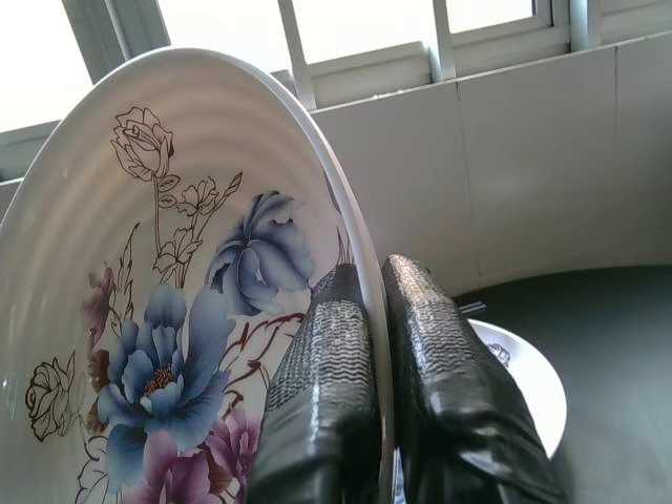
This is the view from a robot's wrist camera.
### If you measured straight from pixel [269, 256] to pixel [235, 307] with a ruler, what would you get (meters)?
0.021 m

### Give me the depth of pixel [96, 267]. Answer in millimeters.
185 mm

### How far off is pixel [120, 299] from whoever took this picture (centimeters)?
17.6 cm

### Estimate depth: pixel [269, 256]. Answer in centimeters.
13.6 cm

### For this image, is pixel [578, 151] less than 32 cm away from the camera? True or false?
False

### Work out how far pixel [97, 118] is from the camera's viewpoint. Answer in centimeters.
16.0 cm

